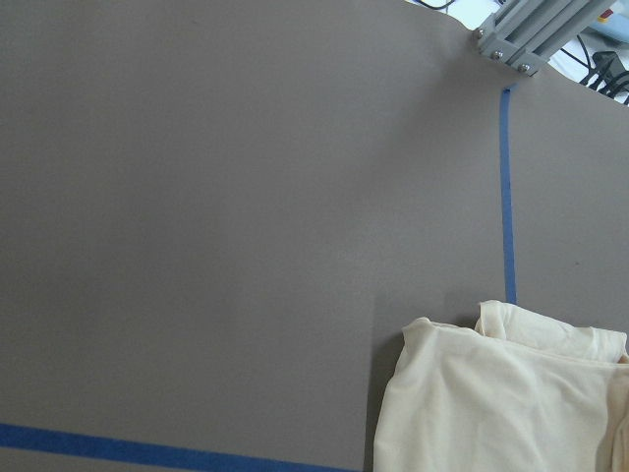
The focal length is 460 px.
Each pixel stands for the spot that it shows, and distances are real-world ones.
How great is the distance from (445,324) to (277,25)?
0.854 feet

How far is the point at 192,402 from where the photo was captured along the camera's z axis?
0.245 m

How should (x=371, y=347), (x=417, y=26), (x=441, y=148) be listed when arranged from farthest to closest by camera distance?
(x=417, y=26), (x=441, y=148), (x=371, y=347)

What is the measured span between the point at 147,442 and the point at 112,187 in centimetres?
14.3

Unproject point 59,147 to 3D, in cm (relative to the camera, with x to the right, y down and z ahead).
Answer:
(-14.9, -5.3, 26.6)

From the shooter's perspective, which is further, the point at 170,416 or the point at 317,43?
the point at 317,43

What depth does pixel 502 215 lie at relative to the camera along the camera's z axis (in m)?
0.378

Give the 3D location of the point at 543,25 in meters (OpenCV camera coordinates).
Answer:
(0.199, -0.187, 0.398)

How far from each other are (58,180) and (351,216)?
0.604 feet

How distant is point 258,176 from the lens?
308 millimetres

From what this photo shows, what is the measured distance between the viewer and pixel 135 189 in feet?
0.899

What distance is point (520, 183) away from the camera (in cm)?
39.9

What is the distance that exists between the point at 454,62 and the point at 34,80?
13.32 inches

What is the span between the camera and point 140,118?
0.953 feet

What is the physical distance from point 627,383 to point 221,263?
32.9 cm

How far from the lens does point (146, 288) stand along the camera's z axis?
257 millimetres

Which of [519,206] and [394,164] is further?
[519,206]

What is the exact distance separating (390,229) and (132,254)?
0.575 ft

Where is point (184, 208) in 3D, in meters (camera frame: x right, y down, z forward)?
(-0.080, -0.018, 0.281)

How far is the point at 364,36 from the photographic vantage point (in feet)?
1.279

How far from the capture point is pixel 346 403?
0.904 feet

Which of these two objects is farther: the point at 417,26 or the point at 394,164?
the point at 417,26

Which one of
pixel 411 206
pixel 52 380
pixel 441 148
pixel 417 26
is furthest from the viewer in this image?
pixel 417 26
